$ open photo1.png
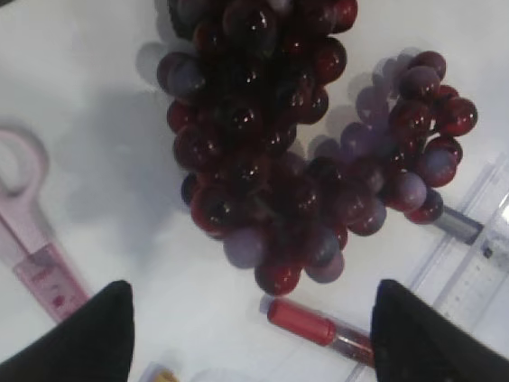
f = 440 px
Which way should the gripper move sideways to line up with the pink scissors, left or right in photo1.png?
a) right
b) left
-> b)
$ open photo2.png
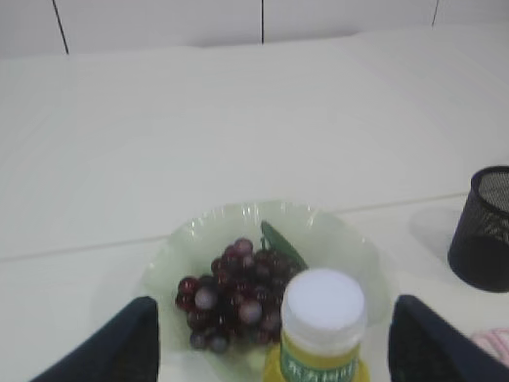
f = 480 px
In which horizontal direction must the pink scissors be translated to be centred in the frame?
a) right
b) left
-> b)
